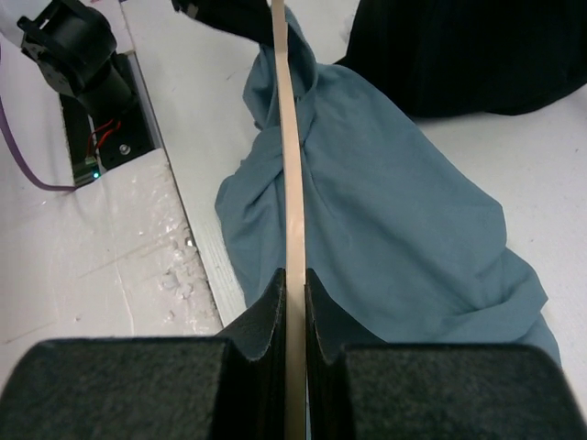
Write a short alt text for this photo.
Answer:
A black gripper holds a long, thin strip above crumpled fabric on a white surface.
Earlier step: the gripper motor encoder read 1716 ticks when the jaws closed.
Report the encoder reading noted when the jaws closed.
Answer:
The encoder read 1716 ticks when the jaws closed.
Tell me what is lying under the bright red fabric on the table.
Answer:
The fabric is blue-grey, not red
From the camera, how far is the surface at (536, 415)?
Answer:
0.030 m
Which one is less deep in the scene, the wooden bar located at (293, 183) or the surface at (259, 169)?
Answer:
the wooden bar located at (293, 183)
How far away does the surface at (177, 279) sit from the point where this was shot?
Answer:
0.398 m
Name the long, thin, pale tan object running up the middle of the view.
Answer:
A wooden stick
